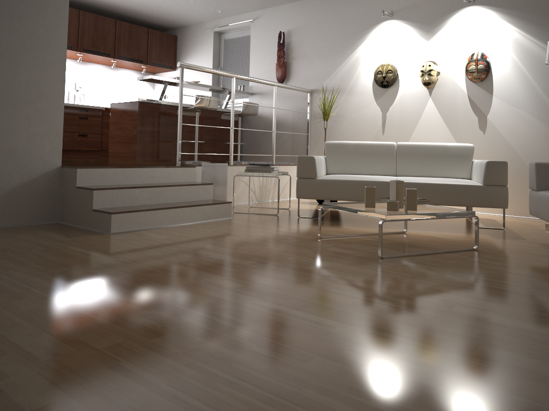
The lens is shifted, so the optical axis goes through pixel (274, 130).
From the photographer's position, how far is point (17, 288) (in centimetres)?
196

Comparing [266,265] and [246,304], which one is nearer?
[246,304]

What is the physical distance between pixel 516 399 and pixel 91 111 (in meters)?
6.96

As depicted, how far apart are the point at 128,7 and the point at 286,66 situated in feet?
8.79

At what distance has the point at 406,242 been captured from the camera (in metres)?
3.23

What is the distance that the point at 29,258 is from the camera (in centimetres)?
251

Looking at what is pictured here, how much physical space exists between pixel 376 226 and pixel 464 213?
1.04 metres

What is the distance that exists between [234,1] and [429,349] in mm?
6096

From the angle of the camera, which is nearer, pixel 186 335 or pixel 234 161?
pixel 186 335

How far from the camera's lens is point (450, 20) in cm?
537

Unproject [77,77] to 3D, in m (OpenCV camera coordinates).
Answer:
(-3.21, -0.86, 7.66)

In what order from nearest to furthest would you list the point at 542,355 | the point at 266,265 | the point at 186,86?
the point at 542,355
the point at 266,265
the point at 186,86

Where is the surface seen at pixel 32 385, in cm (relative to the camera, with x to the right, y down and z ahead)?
(-60, 63, 117)

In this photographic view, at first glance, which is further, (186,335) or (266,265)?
(266,265)

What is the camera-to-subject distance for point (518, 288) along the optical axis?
2.15 metres

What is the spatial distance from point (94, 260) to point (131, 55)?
5739 mm

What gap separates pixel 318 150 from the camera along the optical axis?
6.42 m

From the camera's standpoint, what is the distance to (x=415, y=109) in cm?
557

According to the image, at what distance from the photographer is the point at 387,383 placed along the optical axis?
1.22 meters

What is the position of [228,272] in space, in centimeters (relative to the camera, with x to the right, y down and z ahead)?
(-23, 70, 232)

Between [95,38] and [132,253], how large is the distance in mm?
5393

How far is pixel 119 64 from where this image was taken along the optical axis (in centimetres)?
795

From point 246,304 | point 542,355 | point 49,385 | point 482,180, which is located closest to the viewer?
point 49,385
